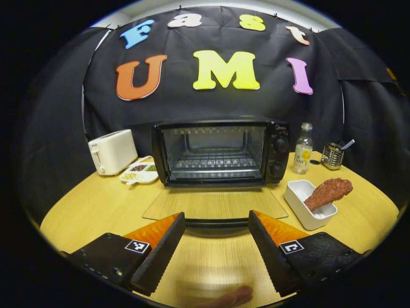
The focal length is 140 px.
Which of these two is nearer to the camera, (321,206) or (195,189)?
(321,206)

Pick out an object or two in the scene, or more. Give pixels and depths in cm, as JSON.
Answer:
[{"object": "metal holder", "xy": [332, 156], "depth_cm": 34.3}, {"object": "black electric oven", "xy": [221, 152], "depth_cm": 48.4}, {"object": "brown drumstick", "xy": [328, 192], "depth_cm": 17.5}, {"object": "small bottle", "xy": [302, 150], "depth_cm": 33.3}, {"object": "white toaster", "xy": [112, 152], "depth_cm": 40.1}, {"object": "white dish", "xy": [304, 207], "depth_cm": 18.0}]

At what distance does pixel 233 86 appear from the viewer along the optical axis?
55.7 centimetres

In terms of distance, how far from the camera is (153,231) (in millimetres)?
97

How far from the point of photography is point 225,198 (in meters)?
0.301

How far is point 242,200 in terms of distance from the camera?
0.289 m

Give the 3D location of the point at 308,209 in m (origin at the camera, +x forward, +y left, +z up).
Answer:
(0.168, -0.179, -0.112)

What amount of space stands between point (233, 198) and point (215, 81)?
0.562 metres

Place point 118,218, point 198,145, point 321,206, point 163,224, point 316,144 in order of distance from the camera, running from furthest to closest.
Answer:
point 316,144 → point 198,145 → point 118,218 → point 321,206 → point 163,224

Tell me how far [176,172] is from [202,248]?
231 millimetres

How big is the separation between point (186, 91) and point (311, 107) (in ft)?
2.211

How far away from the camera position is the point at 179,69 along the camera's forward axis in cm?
53.7

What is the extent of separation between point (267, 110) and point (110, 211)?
0.748m

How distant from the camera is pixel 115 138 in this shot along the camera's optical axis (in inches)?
16.33

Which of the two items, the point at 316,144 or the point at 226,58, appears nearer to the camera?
the point at 226,58

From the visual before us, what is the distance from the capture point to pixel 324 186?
0.193m

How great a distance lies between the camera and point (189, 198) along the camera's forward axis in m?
0.314

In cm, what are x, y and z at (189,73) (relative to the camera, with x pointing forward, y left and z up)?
(54.5, 8.4, 43.5)
